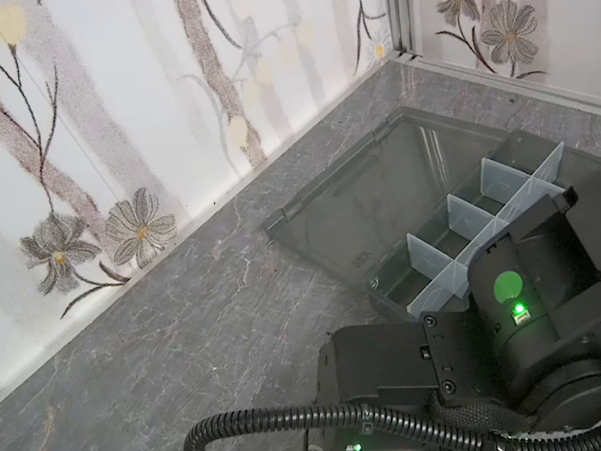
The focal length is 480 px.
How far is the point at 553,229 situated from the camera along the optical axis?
0.21 meters

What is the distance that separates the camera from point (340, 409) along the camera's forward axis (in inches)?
8.49

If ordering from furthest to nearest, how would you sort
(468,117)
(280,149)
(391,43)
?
(391,43) > (280,149) > (468,117)

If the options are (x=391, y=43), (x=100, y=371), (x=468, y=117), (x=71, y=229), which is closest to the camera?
(x=100, y=371)

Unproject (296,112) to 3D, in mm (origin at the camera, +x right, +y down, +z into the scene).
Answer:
(-1, -173, 804)

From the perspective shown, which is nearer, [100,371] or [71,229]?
[100,371]

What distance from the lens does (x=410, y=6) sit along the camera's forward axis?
2.839 feet

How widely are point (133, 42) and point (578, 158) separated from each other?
0.55 metres

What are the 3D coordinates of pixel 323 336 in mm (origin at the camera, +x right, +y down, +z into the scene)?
(28, 117, 516)

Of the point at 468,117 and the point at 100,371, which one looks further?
the point at 468,117

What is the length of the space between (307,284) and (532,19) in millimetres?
524

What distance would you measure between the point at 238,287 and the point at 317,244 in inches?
4.41

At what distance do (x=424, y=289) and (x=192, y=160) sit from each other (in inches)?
15.08

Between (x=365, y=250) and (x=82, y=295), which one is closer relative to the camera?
(x=365, y=250)

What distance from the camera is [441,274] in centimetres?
47.6

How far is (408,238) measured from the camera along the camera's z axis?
520mm

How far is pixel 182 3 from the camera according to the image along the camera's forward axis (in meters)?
0.62

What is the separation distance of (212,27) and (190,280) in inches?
12.36

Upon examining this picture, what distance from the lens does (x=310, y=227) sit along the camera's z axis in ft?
2.06

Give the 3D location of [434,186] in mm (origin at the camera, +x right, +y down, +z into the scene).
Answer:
(182, -46, 624)

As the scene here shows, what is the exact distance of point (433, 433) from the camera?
21.5cm

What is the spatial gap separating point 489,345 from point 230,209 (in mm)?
505

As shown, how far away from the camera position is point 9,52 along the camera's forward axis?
0.52m
